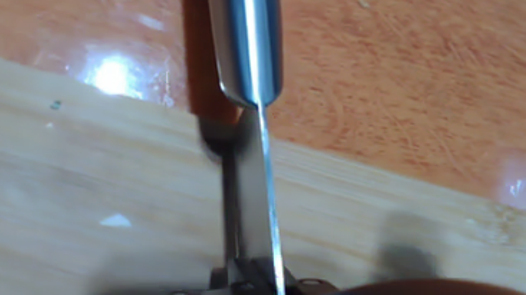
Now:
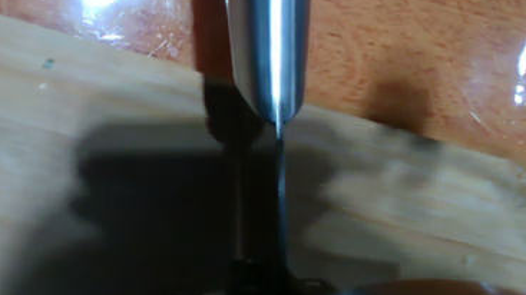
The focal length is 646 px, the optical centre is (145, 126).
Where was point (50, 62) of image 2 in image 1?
[58, 103]
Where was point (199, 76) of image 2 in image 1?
[195, 118]
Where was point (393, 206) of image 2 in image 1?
[382, 244]
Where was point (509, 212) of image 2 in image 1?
[495, 251]
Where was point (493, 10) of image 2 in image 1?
[459, 68]
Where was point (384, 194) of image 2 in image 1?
[373, 231]
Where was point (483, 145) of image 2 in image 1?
[464, 191]
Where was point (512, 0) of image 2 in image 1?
[475, 59]
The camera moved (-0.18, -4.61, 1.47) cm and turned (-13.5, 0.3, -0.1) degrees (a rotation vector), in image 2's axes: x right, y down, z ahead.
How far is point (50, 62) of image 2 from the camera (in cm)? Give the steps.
In image 1: (58, 103)
Lens distortion: small
Without the rotation = (58, 103) rotated by (13.5, -0.3, 0.1) degrees = (51, -54)
Disparity in y = -54 - 62 = -116 px
Pixels from centre = -54 - 126 = -180 px
Depth = (focal length · move down - pixels from centre · move ahead) / disparity = (646 · (-4.61) - (-180) · 1.47) / (-116) = (-2978.06 - (-264.6)) / (-116) = -2713.46 / (-116) = 23.4 cm
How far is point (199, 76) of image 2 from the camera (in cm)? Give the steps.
In image 1: (195, 118)
Lens distortion: small
Without the rotation = (195, 118) rotated by (13.5, -0.3, 0.1) degrees = (193, -37)
Disparity in y = -37 - 76 = -113 px
Pixels from centre = -37 - 126 = -163 px
Depth = (focal length · move down - pixels from centre · move ahead) / disparity = (646 · (-4.61) - (-163) · 1.47) / (-113) = (-2978.06 - (-239.61)) / (-113) = -2738.45 / (-113) = 24.2 cm
